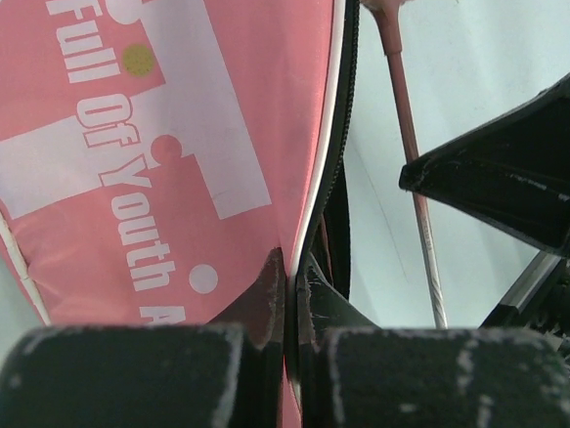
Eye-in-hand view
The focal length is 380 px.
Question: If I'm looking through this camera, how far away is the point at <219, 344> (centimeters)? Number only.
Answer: 3.4

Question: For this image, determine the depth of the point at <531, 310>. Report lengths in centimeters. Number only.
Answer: 38.5

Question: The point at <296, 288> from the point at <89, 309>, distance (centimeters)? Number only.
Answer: 12.5

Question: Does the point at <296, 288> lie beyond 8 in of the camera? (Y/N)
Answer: N

